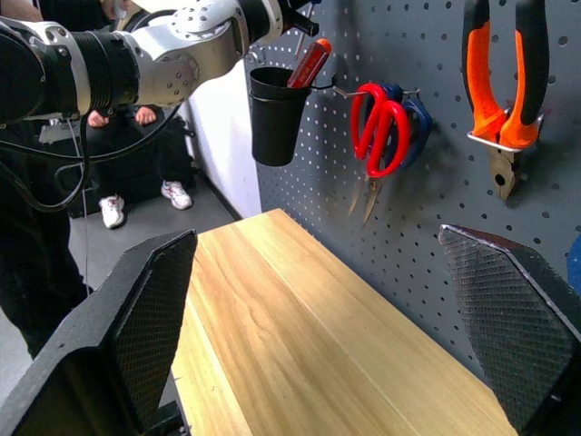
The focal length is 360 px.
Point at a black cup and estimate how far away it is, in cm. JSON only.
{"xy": [277, 104], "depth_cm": 43.0}
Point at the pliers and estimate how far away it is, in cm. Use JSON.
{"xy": [513, 132], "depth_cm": 23.2}
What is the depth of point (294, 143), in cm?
48.6
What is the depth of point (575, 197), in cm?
24.9
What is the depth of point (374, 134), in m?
0.337
